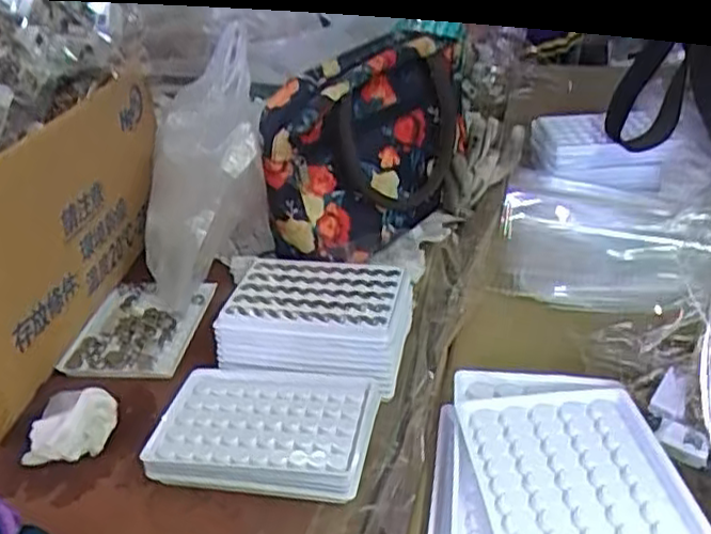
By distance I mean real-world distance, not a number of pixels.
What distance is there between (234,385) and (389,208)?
8.97 inches

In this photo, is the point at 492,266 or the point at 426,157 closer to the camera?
the point at 492,266

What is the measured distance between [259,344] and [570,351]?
20.8 centimetres

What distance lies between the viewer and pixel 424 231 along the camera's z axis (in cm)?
68.2

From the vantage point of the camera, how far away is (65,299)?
22.00 inches

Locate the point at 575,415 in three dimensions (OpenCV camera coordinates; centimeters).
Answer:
(11.6, 7.9, 38.8)

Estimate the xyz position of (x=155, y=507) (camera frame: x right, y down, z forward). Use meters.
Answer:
(-0.120, 0.144, 0.440)

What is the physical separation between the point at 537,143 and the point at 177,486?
48.2cm

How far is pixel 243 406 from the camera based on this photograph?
0.475 meters

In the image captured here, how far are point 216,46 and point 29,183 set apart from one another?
0.902 feet

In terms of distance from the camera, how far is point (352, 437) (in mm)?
443

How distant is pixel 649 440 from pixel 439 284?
0.841ft

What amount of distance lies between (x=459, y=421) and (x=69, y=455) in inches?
9.75

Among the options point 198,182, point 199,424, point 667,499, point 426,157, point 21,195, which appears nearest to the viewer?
point 667,499

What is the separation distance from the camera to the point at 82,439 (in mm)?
472

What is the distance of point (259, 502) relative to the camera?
0.439m

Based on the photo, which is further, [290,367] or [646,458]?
[290,367]

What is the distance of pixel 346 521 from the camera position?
0.416m

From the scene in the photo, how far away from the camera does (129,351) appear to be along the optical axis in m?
0.566

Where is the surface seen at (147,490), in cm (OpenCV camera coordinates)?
(-12.6, 13.6, 44.8)

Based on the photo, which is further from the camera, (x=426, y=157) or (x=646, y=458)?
(x=426, y=157)

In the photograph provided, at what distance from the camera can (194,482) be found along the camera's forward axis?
0.444 meters

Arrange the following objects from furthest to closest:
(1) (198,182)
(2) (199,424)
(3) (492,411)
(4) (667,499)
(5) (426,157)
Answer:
(5) (426,157) → (1) (198,182) → (2) (199,424) → (3) (492,411) → (4) (667,499)
